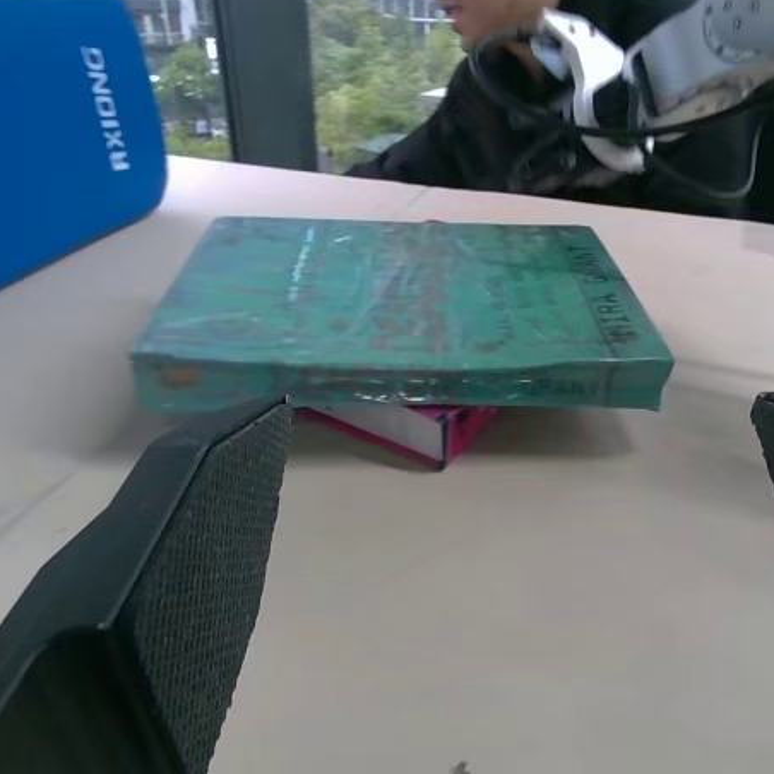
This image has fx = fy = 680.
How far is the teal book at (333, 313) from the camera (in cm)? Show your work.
Actual span ≈ 22.8 cm
Opposite edges: (152, 315), (644, 311)
Span in the image = √((644 - 152)² + (315 - 311)²) = 492 px
Distance = focal length · actual span / span in the image = 680 · 22.8 / 492 = 31.5 cm
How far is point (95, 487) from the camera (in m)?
0.286
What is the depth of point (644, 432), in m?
0.335
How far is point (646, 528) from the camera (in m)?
0.275
